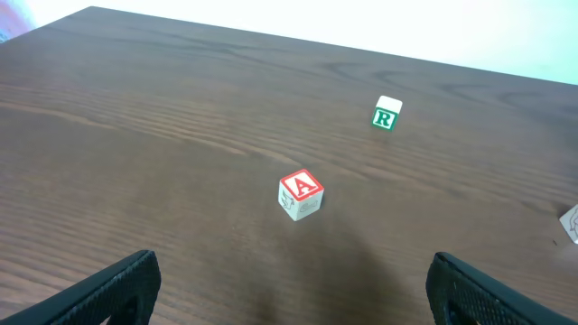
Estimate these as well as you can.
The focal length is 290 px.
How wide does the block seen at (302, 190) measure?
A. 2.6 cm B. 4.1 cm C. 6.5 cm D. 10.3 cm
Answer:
B
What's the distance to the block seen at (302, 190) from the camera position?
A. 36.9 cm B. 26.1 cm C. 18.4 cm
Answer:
B
